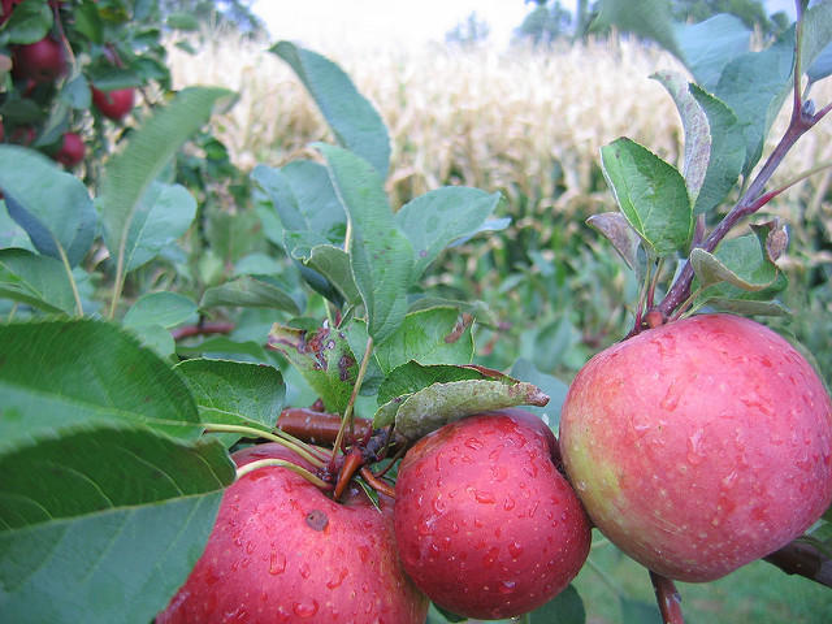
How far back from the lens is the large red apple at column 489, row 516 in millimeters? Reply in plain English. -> 325 millimeters or so.
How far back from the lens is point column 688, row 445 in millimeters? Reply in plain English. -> 315 millimeters or so.
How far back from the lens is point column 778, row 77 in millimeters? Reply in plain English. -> 388 millimeters or so.
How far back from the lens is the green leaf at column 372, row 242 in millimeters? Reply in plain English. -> 326 millimeters or so.
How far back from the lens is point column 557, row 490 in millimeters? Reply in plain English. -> 338 millimeters or so.
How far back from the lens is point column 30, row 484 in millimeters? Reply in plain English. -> 265 millimeters or so.
